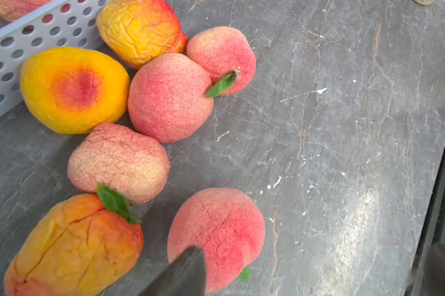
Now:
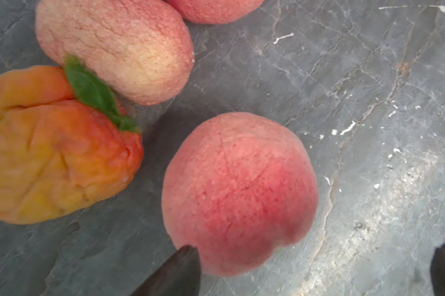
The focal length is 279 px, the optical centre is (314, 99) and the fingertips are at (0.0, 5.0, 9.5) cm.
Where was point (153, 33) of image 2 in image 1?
[148, 156]
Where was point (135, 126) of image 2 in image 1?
[137, 219]
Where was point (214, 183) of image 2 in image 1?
[204, 227]
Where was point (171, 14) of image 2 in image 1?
[154, 142]
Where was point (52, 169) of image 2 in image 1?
[99, 254]
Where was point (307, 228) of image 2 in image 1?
[264, 255]
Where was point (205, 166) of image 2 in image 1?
[197, 219]
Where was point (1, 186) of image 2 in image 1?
[68, 274]
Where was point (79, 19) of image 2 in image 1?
[104, 160]
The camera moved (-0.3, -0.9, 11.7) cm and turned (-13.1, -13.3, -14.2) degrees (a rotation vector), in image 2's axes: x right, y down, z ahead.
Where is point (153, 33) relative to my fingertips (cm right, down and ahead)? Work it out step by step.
In image 1: (148, 156)
Lens distortion: small
With the camera's turn undone = (148, 156) rotated by (13.1, 13.3, 14.2) degrees = (226, 59)
Shift in x = 226 - 153 = 73 px
Pixels from centre = 226 - 314 = -88 px
Depth = (focal length * move right - pixels from centre * move ahead) / shift = (279 * (-0.3) - (-88) * 11.7) / 73 = (-83.7 - (-1029.6)) / 73 = 945.9 / 73 = 13.0 cm
Right of the camera ≈ -7.5 cm
Down from the camera ≈ -2.9 cm
Offset = (right, down, depth) - fingertips = (-7.5, -2.9, 13.0) - (0.0, 5.0, 9.5) = (-7.5, -7.9, 3.5) cm
If I closed now, would that point be between the fingertips? no
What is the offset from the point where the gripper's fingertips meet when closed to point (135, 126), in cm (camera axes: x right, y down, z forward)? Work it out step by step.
In image 1: (137, 219)
Lens distortion: small
With the camera's turn undone = (137, 219) rotated by (13.1, 13.3, 14.2) degrees = (211, 109)
Shift in x = 211 - 135 = 76 px
Pixels from centre = 211 - 314 = -103 px
Depth = (focal length * move right - pixels from centre * move ahead) / shift = (279 * (-0.3) - (-103) * 11.7) / 76 = (-83.7 - (-1205.1)) / 76 = 1121.4 / 76 = 14.8 cm
Right of the camera = (x - centre x) * depth / focal length = (135 - 314) * 14.8 / 279 = -9.5 cm
Down from the camera = (y - centre y) * depth / focal length = (126 - 99) * 14.8 / 279 = 1.4 cm
Offset = (right, down, depth) - fingertips = (-9.5, 1.4, 14.8) - (0.0, 5.0, 9.5) = (-9.5, -3.6, 5.3) cm
If I closed now, would that point be between the fingertips? no
